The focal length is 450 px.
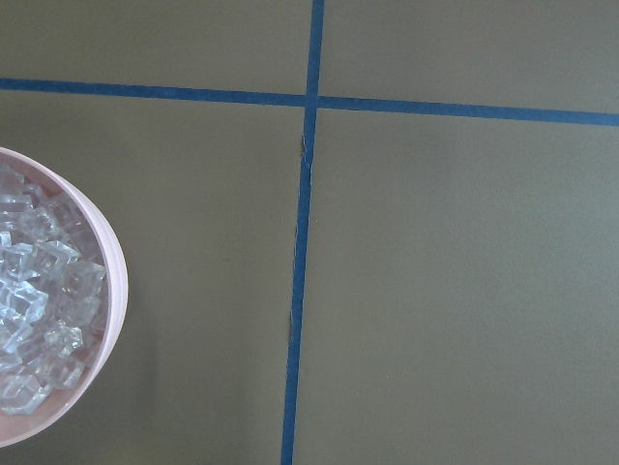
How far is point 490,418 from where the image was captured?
383 millimetres

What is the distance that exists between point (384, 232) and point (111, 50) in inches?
11.10

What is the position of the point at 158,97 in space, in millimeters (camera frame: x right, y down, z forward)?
(-131, -115, 385)

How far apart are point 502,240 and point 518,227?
0.059 feet

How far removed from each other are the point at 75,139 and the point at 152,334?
18.0 cm

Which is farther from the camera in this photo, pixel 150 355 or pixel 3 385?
pixel 150 355

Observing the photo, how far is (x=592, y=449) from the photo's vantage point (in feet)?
1.254

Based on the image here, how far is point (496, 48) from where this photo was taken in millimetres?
381

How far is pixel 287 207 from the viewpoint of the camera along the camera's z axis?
0.384 m

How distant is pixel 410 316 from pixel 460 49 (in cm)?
23.1

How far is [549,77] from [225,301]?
0.337 meters

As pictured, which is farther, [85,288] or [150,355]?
[150,355]

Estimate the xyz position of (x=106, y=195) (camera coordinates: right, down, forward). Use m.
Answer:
(-0.176, -0.031, 0.385)

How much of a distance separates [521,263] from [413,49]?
8.06 inches

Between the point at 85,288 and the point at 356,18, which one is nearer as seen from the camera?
the point at 85,288

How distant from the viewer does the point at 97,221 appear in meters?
0.302

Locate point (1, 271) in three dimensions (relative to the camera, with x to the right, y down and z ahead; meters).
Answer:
(-0.224, 0.030, 0.323)

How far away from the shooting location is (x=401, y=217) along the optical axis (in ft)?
1.256

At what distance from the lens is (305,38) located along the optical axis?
0.383 m

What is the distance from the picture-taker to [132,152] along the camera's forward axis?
38.5 centimetres

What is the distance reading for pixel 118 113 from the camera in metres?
0.385
